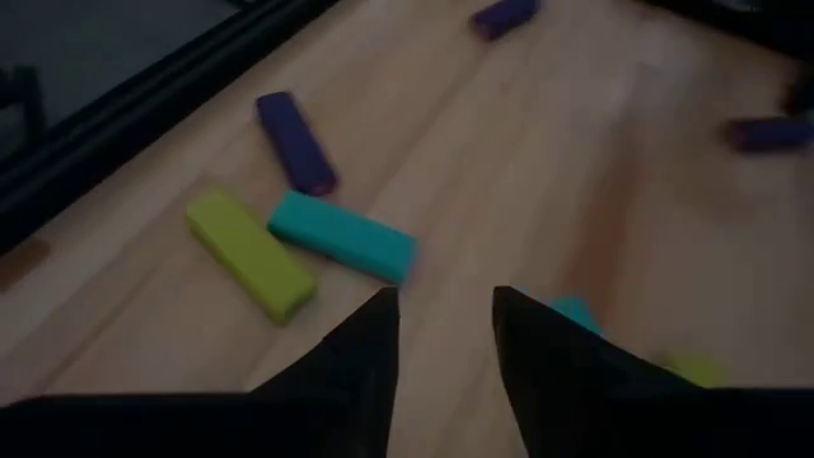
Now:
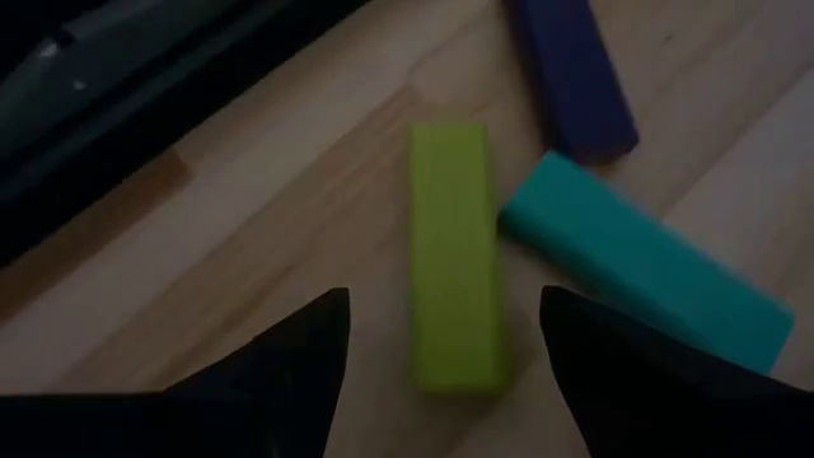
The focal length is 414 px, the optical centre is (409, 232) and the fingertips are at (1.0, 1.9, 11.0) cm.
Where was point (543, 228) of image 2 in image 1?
[293, 230]
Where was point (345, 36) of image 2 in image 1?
[158, 150]
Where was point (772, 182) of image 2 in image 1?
[417, 186]
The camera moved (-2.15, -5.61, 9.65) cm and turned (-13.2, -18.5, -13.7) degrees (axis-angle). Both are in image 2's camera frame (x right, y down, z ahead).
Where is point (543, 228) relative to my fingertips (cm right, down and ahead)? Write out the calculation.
In image 1: (293, 230)
Lens distortion: small
With the camera's turn undone = (293, 230) rotated by (13.2, 18.5, 13.7) degrees = (443, 123)
Shift in y = 123 − 228 = -105 px
Pixels from centre = 123 − 232 = -109 px
Depth = (focal length × move down − pixels from centre × move ahead) ÷ shift = (414 × (-5.61) − (-109) × 9.65) ÷ (-105) = (-2322.54 − (-1051.85)) ÷ (-105) = -1270.69 ÷ (-105) = 12.1 cm
Right of the camera = (x − centre x) × depth ÷ focal length = (543 − 409) × 12.1 ÷ 414 = 3.9 cm
Down from the camera = (y − centre y) × depth ÷ focal length = (228 − 232) × 12.1 ÷ 414 = -0.1 cm
From the fingertips = (right, down, depth) − fingertips = (3.9, -0.1, 12.1) − (1.0, 1.9, 11.0) = (2.9, -2.0, 1.1) cm
Is that point where the fingertips would close? no
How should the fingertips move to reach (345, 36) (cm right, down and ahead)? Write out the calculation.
In image 1: (158, 150)
Lens distortion: small, but there's too little parallax to triangulate reliably
Estimated depth ≈ 15.6 cm
Right of the camera = (x − centre x) × depth ÷ focal length = (345 − 409) × 15.6 ÷ 414 = -2.4 cm
Down from the camera = (y − centre y) × depth ÷ focal length = (36 − 232) × 15.6 ÷ 414 = -7.4 cm
From the fingertips = (right, down, depth) − fingertips = (-2.4, -7.4, 15.6) − (1.0, 1.9, 11.0) = (-3.4, -9.3, 4.6) cm
Is that point where the fingertips would close? no
